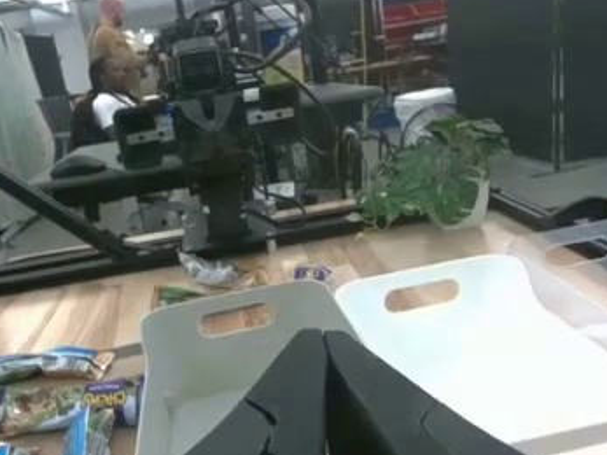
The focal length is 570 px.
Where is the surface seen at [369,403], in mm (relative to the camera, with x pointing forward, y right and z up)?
(75, 9, -23)

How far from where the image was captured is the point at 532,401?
14.55 inches

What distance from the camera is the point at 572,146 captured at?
140.16 inches

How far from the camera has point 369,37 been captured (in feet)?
11.53

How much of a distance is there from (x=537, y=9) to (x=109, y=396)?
359.5 centimetres

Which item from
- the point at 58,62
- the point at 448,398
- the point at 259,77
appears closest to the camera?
the point at 448,398

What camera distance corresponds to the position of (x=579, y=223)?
25.25 inches

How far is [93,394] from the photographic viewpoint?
429mm

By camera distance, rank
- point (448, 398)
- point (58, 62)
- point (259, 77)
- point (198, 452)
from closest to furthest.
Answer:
point (198, 452), point (448, 398), point (259, 77), point (58, 62)

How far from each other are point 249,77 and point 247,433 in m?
0.57

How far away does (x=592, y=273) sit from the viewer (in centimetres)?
56.2

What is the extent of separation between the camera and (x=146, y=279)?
0.72 meters

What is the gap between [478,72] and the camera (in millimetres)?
3571

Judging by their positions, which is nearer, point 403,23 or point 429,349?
point 429,349

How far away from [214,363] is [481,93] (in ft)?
11.47

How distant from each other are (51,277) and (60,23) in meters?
3.41

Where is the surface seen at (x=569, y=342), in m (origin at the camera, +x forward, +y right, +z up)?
(0.368, 0.168, -0.073)

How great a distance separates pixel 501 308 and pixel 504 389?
65mm

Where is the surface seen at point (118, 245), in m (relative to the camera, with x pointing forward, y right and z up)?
(0.759, -0.253, -0.025)

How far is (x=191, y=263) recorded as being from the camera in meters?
0.71

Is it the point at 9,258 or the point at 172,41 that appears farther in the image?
the point at 9,258

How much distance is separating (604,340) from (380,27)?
341.5cm

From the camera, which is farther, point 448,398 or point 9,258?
point 9,258
